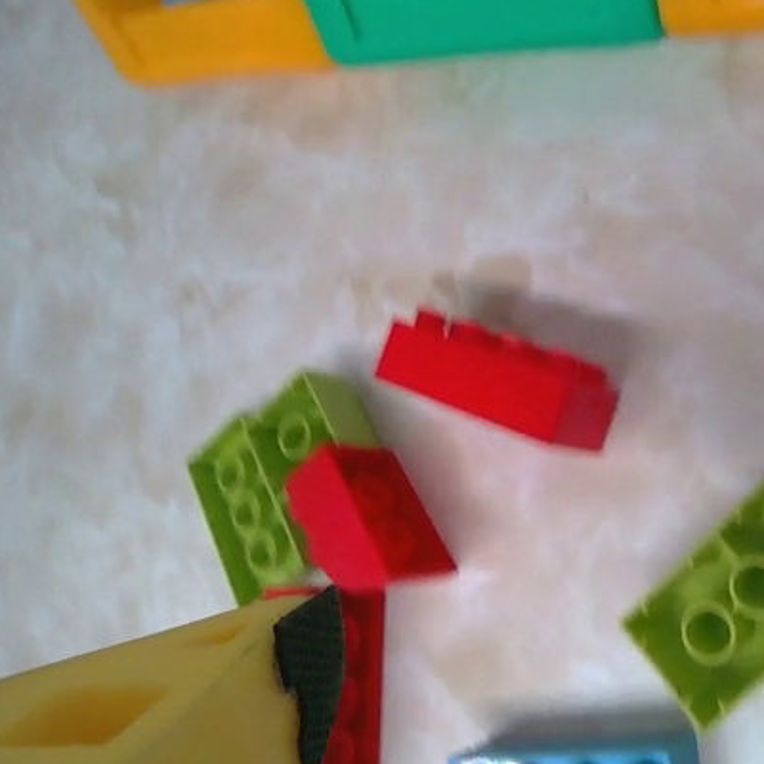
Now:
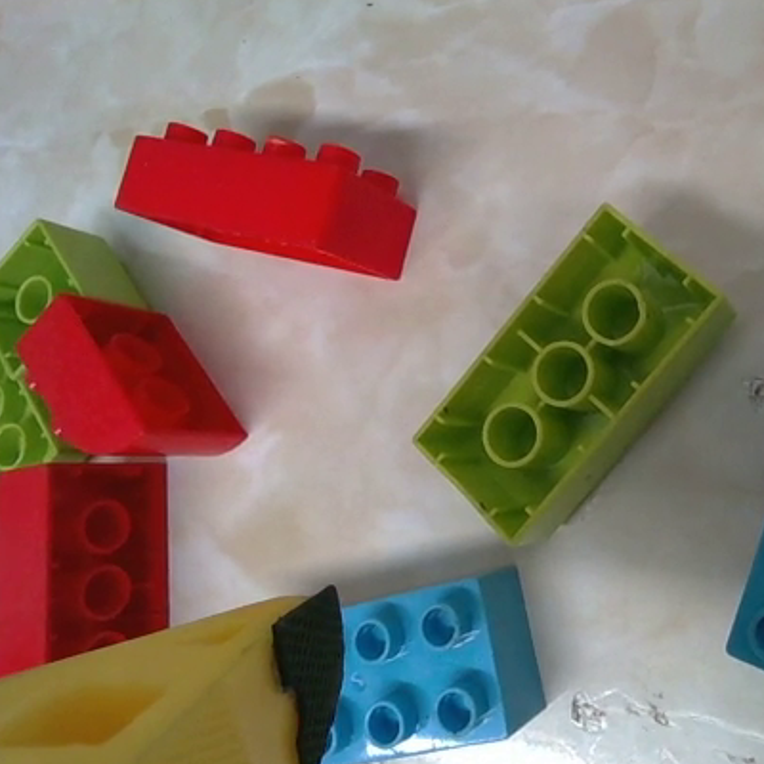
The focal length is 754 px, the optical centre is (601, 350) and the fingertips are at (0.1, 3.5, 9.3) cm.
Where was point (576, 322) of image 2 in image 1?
out of view
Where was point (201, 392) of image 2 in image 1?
[422, 528]
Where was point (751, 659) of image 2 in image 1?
out of view
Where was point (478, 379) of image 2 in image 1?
[681, 580]
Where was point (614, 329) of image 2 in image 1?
out of view
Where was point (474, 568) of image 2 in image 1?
[655, 727]
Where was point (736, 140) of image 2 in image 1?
out of view
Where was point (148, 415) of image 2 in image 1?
[387, 556]
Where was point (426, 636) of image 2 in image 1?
out of view
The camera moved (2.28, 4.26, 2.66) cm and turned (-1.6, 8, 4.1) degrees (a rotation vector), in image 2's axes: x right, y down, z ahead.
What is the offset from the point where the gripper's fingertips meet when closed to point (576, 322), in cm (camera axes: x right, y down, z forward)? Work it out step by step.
In image 1: out of view, so can't triangulate
Depth by eye ≈ 15.9 cm
Right of the camera = (x - centre x) × depth / focal length = (576 - 601) × 15.9 / 754 = -0.5 cm
Down from the camera = (y - centre y) × depth / focal length = (322 - 350) × 15.9 / 754 = -0.6 cm
Offset = (right, down, depth) - fingertips = (-0.5, -0.6, 15.9) - (0.1, 3.5, 9.3) = (-0.6, -4.1, 6.6) cm
Between the fingers? no
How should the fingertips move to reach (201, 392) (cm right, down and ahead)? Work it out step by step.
In image 1: (422, 528)
Lens distortion: small
Corrected for the turn = (422, 528) rotated by (1.6, -8, -4.1) degrees = (321, 530)
Parallax in y = 530 - 392 = 138 px
Pixels from centre = 530 - 350 = 180 px
Depth = (focal length × move down - pixels from centre × move ahead) / parallax = (754 × 4.26 - 180 × 2.66) / 138 = (3212.04 - 478.8) / 138 = 2733.24 / 138 = 19.8 cm
Right of the camera = (x - centre x) × depth / focal length = (201 - 601) × 19.8 / 754 = -10.5 cm
Down from the camera = (y - centre y) × depth / focal length = (392 - 350) × 19.8 / 754 = 1.1 cm
Offset = (right, down, depth) - fingertips = (-10.5, 1.1, 19.8) - (0.1, 3.5, 9.3) = (-10.6, -2.4, 10.5) cm
Between the fingers? no
